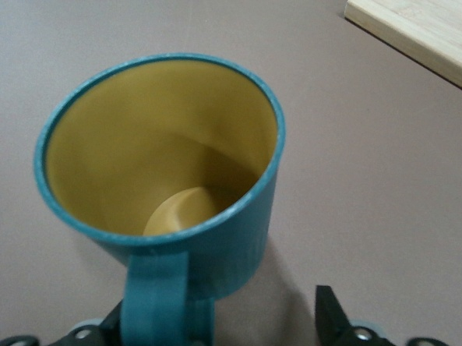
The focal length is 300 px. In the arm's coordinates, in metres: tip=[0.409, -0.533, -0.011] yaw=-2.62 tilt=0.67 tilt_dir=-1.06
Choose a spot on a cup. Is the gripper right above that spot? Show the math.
Cup: pixel (158, 156)
Spot straight below the gripper: (232, 304)
Error right in the picture: about -0.037 m
Error up in the picture: about 0.065 m
Picture right, in the arm's axes = (cos(yaw), sin(yaw)) = (cos(-2.62), sin(-2.62)) = (-0.867, -0.498)
Picture up, in the arm's axes = (-sin(yaw), cos(yaw)) = (0.498, -0.867)
Move = error right * picture right + error up * picture up = -0.037 * (-0.867, -0.498) + 0.065 * (0.498, -0.867) = (0.064, -0.038) m
Target = tip + move = (0.409, -0.533) + (0.064, -0.038) = (0.473, -0.571) m
Distance to move = sqrt(0.064^2 + (-0.038)^2) = 0.074 m
Lined up (within 0.02 m)? 0.074 >= 0.02, so no
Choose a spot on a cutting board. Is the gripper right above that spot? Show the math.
Cutting board: pixel (447, 35)
Spot straight below the gripper: (232, 304)
Error right in the picture: about 0.194 m
Error up in the picture: about 0.228 m
Picture right, in the arm's axes = (cos(yaw), sin(yaw)) = (cos(-2.62), sin(-2.62)) = (-0.867, -0.498)
Picture up, in the arm's axes = (-sin(yaw), cos(yaw)) = (0.498, -0.867)
Move = error right * picture right + error up * picture up = 0.194 * (-0.867, -0.498) + 0.228 * (0.498, -0.867) = (-0.055, -0.294) m
Target = tip + move = (0.409, -0.533) + (-0.055, -0.294) = (0.354, -0.827) m
Distance to move = sqrt((-0.055)^2 + (-0.294)^2) = 0.299 m
Lined up (within 0.02 m)? 0.299 >= 0.02, so no
